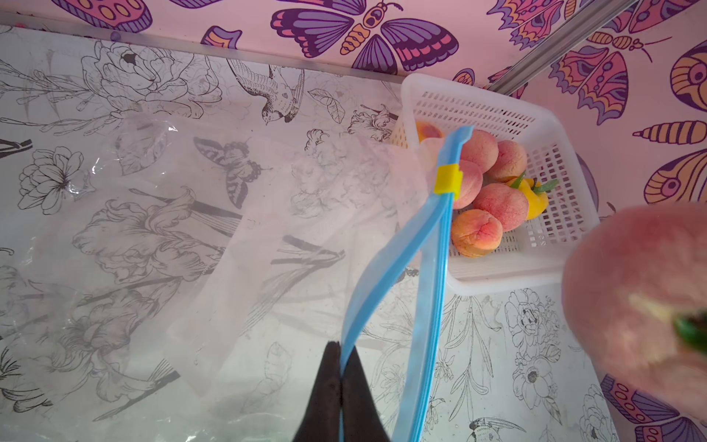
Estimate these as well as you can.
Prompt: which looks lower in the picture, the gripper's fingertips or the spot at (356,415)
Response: the spot at (356,415)

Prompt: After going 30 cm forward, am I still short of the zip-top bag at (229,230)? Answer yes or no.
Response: no

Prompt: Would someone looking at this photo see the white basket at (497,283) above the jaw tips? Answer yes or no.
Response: yes

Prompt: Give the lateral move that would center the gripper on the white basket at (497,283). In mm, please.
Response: 178 to the right

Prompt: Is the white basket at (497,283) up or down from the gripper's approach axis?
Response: down

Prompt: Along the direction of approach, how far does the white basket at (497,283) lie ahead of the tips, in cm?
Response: 15.8

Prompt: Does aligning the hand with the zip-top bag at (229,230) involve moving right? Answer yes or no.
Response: no

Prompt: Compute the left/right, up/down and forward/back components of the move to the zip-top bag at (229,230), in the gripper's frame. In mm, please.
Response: 129 to the left, 55 down, 187 forward

